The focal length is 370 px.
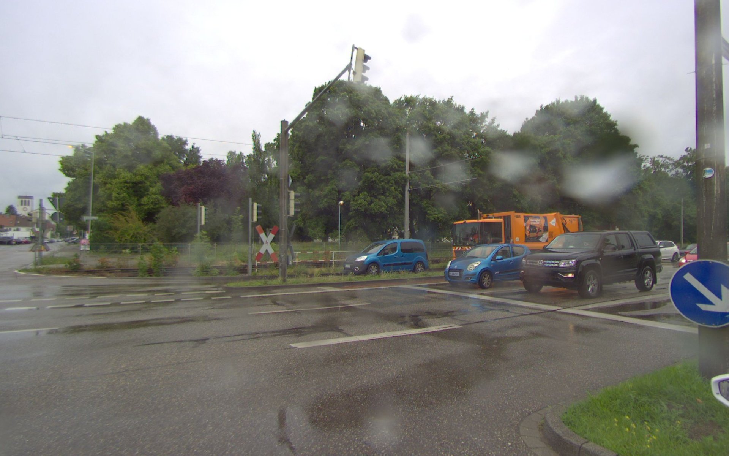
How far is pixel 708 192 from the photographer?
234 ft

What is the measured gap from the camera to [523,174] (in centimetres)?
4288

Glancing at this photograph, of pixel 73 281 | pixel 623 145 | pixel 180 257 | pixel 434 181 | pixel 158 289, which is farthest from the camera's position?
pixel 623 145

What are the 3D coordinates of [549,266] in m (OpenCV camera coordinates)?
(4.98, 0.92, 10.20)

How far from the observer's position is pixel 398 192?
3398 centimetres

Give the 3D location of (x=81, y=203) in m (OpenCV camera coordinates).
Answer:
(-33.88, -3.17, 44.30)

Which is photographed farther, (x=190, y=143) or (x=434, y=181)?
(x=190, y=143)

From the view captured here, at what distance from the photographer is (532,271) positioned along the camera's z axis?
10448 millimetres

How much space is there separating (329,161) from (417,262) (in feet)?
65.8

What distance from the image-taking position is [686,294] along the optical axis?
3584 mm

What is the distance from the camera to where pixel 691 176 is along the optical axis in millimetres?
72508

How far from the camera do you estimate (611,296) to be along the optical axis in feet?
12.8

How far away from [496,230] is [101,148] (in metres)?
48.1

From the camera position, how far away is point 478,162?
4370 centimetres

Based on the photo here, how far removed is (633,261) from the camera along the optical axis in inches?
151

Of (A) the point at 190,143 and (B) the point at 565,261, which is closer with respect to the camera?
(B) the point at 565,261

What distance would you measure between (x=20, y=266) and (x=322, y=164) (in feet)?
78.3

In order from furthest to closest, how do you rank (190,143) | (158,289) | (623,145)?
1. (190,143)
2. (623,145)
3. (158,289)

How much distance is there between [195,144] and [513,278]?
218ft

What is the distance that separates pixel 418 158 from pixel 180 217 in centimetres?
2231

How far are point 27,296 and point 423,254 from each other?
14961 millimetres

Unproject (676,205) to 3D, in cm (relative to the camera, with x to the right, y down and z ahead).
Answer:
(5665, -440, 6863)

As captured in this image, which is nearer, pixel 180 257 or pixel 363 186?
pixel 180 257
